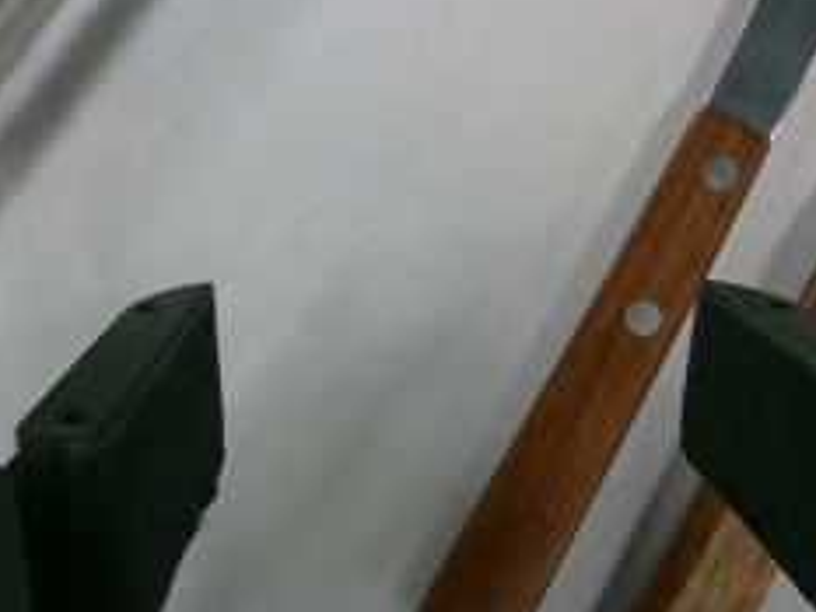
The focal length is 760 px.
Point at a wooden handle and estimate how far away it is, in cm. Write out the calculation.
Pixel: (488, 589)
Opposite edges: (558, 367), (635, 409)
Size in the image = √((635 - 558)² + (409 - 367)²) = 88 px
Actual size ≈ 1.4 cm
Depth = focal length · actual size / size in the image = 760 · 1.4 / 88 = 12.1 cm
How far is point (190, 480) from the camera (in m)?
0.08
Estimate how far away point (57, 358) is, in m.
0.13
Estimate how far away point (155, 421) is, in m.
0.07
